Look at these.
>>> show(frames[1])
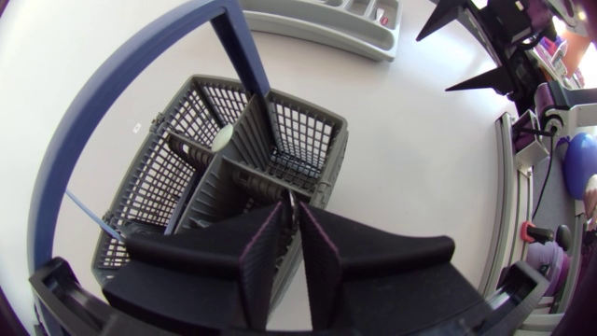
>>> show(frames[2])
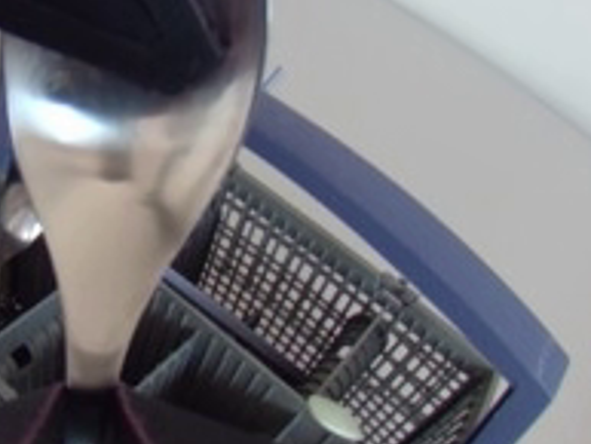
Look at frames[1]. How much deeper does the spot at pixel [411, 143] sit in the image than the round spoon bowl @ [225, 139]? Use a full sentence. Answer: The additional distance from the camera to the spot at pixel [411, 143], beyond the round spoon bowl @ [225, 139], is 4.4 in.
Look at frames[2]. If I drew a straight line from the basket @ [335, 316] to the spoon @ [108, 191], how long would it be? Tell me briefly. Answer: From the basket @ [335, 316] to the spoon @ [108, 191] it is 9.3 in.
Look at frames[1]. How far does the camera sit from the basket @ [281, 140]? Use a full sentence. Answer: The z-distance from the camera to the basket @ [281, 140] is 8.5 in.
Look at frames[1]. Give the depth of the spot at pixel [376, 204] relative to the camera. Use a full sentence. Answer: The spot at pixel [376, 204] lies at roughly 9.1 in from the camera.
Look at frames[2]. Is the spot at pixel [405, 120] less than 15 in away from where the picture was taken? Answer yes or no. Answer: No
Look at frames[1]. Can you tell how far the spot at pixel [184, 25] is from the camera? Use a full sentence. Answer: The distance from the camera to the spot at pixel [184, 25] is 2.5 in.
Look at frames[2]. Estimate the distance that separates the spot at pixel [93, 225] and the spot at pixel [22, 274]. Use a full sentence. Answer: Measured in 3D, the distance from the spot at pixel [93, 225] to the spot at pixel [22, 274] is 8.1 in.
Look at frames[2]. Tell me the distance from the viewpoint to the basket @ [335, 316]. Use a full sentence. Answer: Along the camera's viewing axis, the basket @ [335, 316] is 12.6 in out.
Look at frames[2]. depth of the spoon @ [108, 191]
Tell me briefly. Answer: The spoon @ [108, 191] sits 3.7 in from the camera.
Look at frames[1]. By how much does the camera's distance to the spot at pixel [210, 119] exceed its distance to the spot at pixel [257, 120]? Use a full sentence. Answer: The spot at pixel [210, 119] sits deeper in the scene than the spot at pixel [257, 120], by 1.3 in.
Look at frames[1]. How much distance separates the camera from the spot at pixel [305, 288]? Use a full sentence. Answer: The estimated depth of the spot at pixel [305, 288] from the camera is 7.8 in.
